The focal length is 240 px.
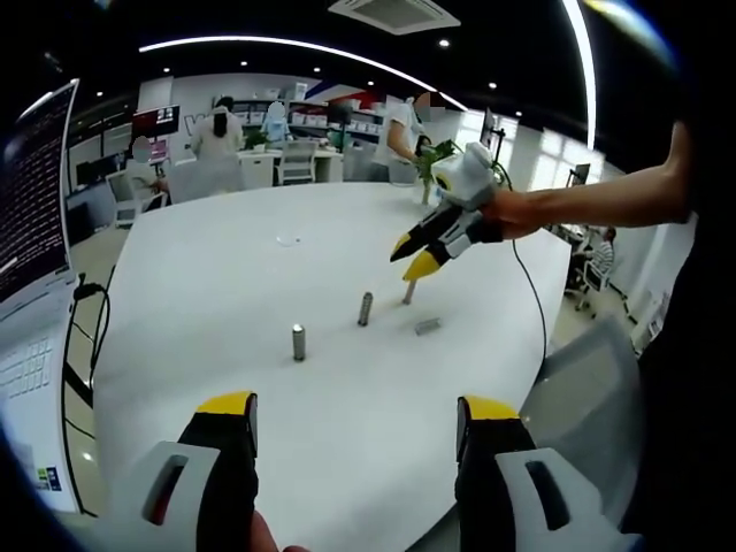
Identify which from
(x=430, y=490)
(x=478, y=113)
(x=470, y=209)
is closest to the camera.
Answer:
(x=430, y=490)

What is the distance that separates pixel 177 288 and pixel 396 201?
94.4 centimetres

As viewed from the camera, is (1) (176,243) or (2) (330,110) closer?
(1) (176,243)

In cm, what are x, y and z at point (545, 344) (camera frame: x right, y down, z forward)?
(37.6, 11.7, 38.5)

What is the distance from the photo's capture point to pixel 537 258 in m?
0.818

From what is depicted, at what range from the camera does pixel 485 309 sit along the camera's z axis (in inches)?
18.00

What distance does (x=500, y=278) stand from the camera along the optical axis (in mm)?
592

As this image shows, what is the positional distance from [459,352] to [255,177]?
2.955 meters

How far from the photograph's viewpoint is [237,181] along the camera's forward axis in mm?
1144

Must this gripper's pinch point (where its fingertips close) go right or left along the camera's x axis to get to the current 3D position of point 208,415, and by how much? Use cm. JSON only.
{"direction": "left", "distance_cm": 6.6}

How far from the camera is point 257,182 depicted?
255.3cm

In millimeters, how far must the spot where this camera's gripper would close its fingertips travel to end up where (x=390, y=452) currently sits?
157

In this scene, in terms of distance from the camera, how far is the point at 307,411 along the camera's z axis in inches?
9.61

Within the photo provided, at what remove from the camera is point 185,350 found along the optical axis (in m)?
0.269

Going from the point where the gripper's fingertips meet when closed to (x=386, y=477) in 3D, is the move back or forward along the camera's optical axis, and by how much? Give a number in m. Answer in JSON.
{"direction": "forward", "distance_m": 0.075}

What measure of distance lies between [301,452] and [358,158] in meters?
3.005

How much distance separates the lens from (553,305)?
0.525 metres

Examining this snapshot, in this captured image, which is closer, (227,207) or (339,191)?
(227,207)

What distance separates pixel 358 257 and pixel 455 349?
306mm

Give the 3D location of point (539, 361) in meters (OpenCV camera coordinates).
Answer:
(0.329, 0.138, 0.347)

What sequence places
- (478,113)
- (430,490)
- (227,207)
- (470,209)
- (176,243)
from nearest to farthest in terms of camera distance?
(430,490), (470,209), (176,243), (227,207), (478,113)

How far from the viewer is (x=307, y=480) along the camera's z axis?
0.582 ft

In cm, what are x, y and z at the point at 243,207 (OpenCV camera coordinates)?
(-42.2, -28.2, 75.6)

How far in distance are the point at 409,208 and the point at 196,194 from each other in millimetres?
1038

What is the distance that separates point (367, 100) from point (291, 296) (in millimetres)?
6778

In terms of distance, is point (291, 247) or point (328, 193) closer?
point (291, 247)

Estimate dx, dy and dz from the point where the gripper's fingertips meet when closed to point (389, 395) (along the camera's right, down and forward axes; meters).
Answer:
(0.030, 0.074, 0.162)
